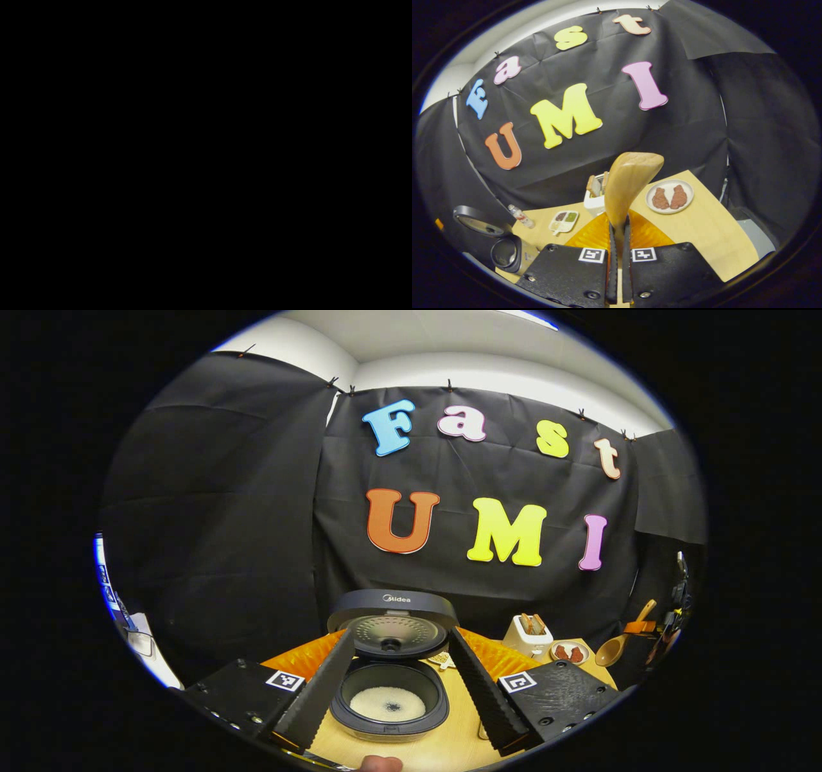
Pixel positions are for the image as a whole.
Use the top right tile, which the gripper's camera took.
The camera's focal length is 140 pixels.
Operator: Camera distance of point (720, 124)? Roughly is fine.
Robot: Around 69 cm.
Operator: Need depth of the toaster located at (595, 199) from the camera. Roughly is fine.
Robot: Around 44 cm.
Operator: Camera-to-sectioned dish located at (563, 221) range? Roughly is fine.
Robot: Around 56 cm.
Operator: How far away from the viewer does the plate located at (669, 195) sit? Roughly is fine.
Robot: Around 50 cm.
